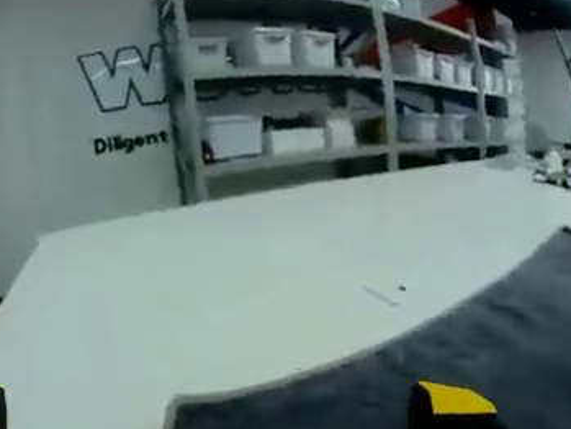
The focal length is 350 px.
Estimate depth: the white table at 213,289. Report lengths in centimeters. Return JSON.
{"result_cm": 41}
Now find how far the spot at 401,45 is from the white table at 213,289. Report lengths in centimeters. Return JSON.
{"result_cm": 363}
What's farther from the viewpoint: the spot at 357,149 or the spot at 454,308? Return JSON.
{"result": "spot at 357,149"}
What's the z-distance of the spot at 82,0 from the camera, in centimeters? Return JSON.
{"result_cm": 180}
What depth would a depth sensor at the camera report for the spot at 71,125, in centimeters? Return JSON.
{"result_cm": 195}
I need to know: is the spot at 436,10 over 900 cm from the camera? Return JSON.
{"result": false}
